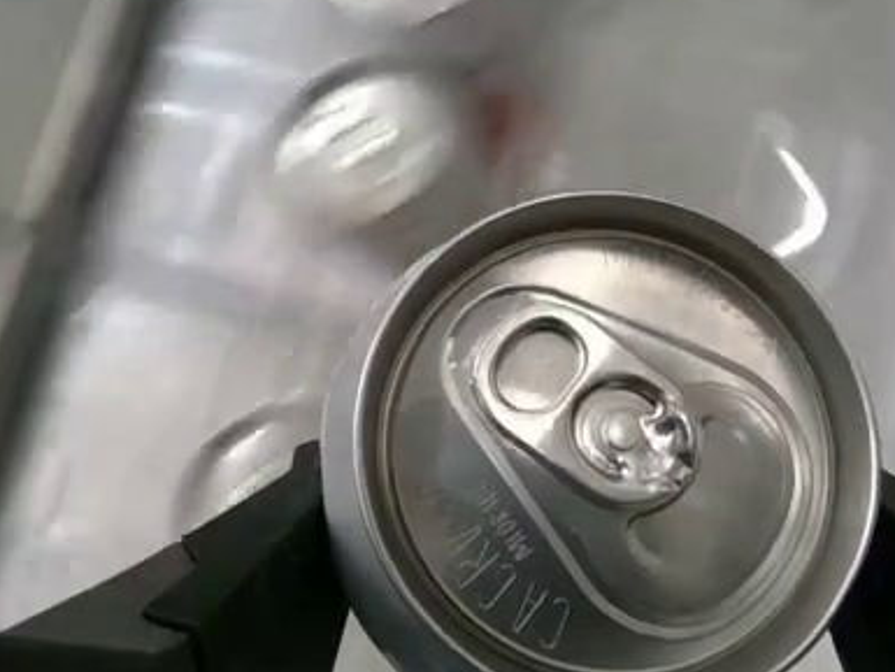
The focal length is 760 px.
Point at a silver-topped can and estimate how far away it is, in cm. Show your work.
Location: (600, 442)
Opposite edges: (387, 651), (807, 291)
Apparent size = sqrt((807 - 387)^2 + (651 - 291)^2) = 553 px
Actual size ≈ 6.6 cm
Distance = focal length * actual size / apparent size = 760 * 6.6 / 553 = 9.1 cm
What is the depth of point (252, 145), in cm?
38.5
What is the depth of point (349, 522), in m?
0.083
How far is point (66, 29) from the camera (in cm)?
39.7
